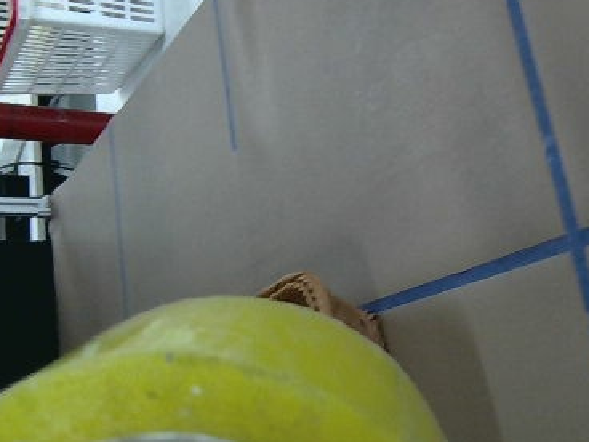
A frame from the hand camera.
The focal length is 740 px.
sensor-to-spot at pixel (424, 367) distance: 0.523 m
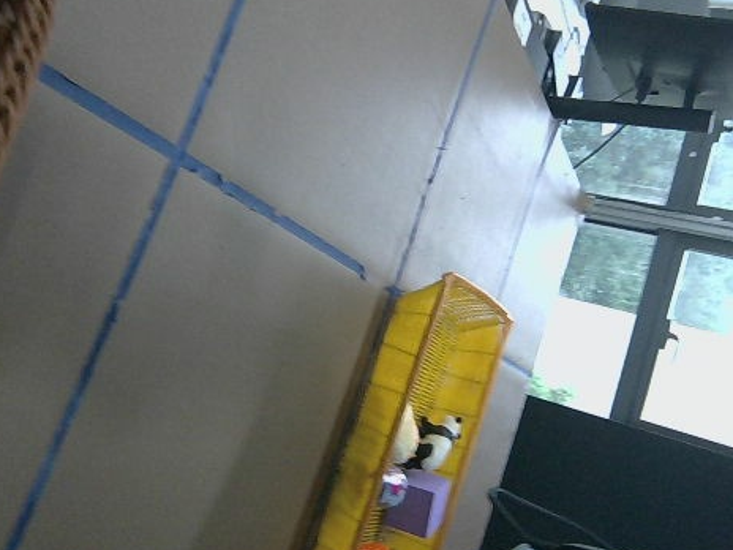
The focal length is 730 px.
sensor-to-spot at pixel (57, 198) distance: 0.395 m
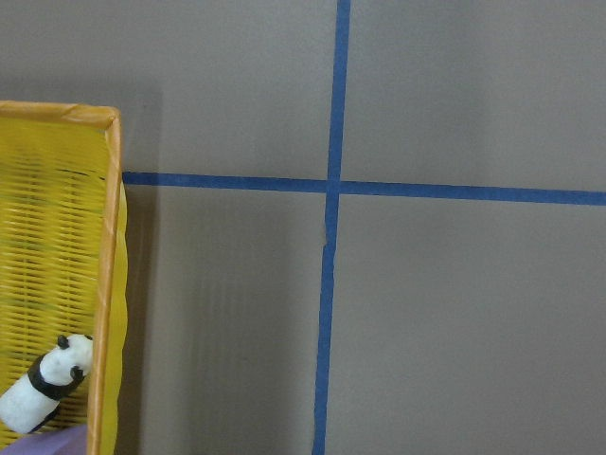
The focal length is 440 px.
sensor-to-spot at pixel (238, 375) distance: 0.345 m
